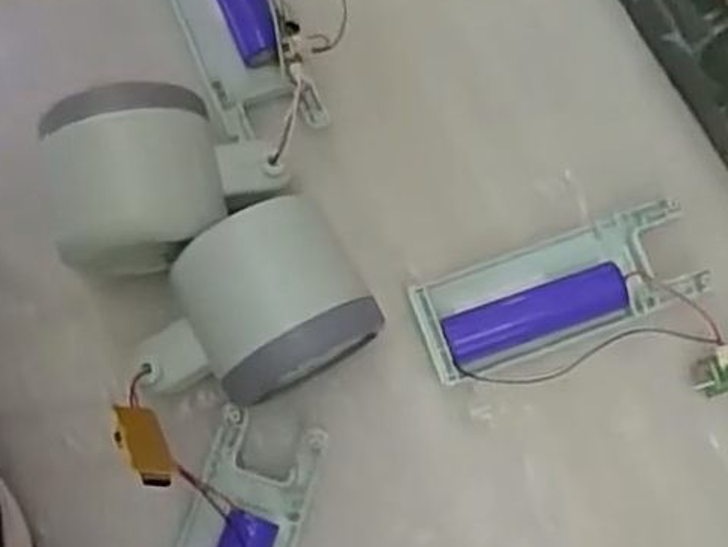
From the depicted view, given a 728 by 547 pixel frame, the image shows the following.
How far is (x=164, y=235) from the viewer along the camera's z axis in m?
0.308

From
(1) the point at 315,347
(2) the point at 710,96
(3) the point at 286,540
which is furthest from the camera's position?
(2) the point at 710,96

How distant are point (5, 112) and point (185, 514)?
0.165m

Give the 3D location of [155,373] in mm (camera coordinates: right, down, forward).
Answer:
(-70, 33, 318)

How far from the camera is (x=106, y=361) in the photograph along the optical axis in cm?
34.4

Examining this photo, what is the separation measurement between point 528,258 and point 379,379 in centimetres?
7.2

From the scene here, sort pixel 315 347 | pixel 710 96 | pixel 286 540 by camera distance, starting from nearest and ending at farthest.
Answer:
pixel 315 347 < pixel 286 540 < pixel 710 96

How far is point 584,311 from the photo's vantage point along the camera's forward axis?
0.337 metres

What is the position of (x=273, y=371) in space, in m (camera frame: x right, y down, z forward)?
(-0.028, 0.031, 0.297)

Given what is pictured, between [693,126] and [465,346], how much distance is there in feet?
0.423

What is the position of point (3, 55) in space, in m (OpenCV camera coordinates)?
(-0.140, -0.084, 0.366)

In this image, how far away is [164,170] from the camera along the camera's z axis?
0.307 meters

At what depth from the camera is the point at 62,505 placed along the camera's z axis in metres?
0.339

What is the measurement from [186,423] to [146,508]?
1.29 inches

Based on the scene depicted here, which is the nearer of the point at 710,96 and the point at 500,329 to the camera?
the point at 500,329

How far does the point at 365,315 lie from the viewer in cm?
30.7

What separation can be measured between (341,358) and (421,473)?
0.049m

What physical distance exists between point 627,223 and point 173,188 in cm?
16.4

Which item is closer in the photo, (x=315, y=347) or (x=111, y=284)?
(x=315, y=347)

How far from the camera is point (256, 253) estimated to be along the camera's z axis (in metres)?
0.308

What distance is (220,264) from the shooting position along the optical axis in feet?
1.012

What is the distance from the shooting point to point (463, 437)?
1.109 ft
